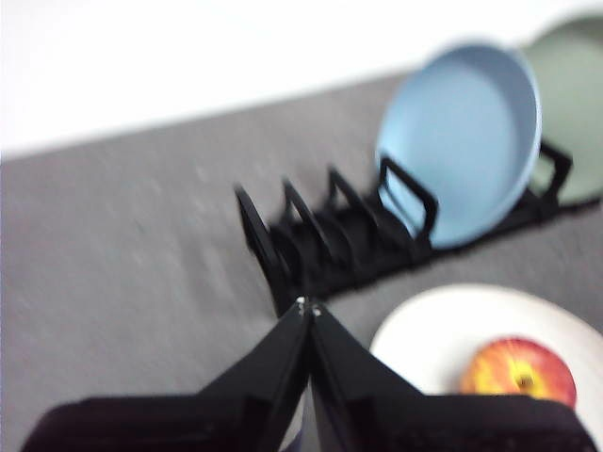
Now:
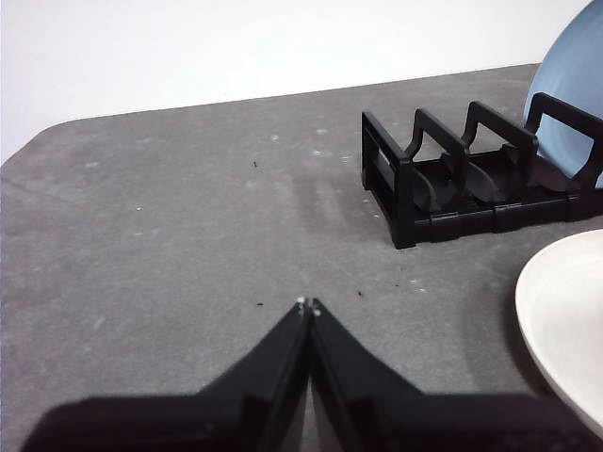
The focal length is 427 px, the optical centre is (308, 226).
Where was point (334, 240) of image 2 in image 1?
[223, 319]
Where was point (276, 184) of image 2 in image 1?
[163, 253]
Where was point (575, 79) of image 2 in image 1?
[415, 136]
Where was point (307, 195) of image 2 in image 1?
[195, 264]
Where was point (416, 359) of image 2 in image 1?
hidden
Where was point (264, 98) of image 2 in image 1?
[140, 131]
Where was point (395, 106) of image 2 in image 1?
[272, 138]
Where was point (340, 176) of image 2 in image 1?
[225, 237]
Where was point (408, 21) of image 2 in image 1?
[275, 46]
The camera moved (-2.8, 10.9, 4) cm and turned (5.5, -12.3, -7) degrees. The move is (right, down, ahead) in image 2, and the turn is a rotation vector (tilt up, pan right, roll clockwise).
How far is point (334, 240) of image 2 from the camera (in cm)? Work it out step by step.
Same point in image 1: (223, 319)
Lens distortion: small
Corrected for the turn = (223, 319) rotated by (-5.5, 12.3, 7) degrees = (301, 355)
Disparity in y = 355 − 240 = 115 px
Pixels from centre = 355 − 226 = 129 px
Depth = (focal length × move down − pixels from centre × move ahead) / disparity = (427 × 10.9 − 129 × 4) / 115 = (4654.3 − 516) / 115 = 4138.3 / 115 = 36.0 cm
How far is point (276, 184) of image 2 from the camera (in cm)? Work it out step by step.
Same point in image 1: (163, 253)
Lens distortion: small
Corrected for the turn = (163, 253) rotated by (-5.5, 12.3, 7) degrees = (254, 280)
Disparity in y = 280 − 184 = 96 px
Pixels from centre = 280 − 226 = 54 px
Depth = (focal length × move down − pixels from centre × move ahead) / disparity = (427 × 10.9 − 54 × 4) / 96 = (4654.3 − 216) / 96 = 4438.3 / 96 = 46.2 cm
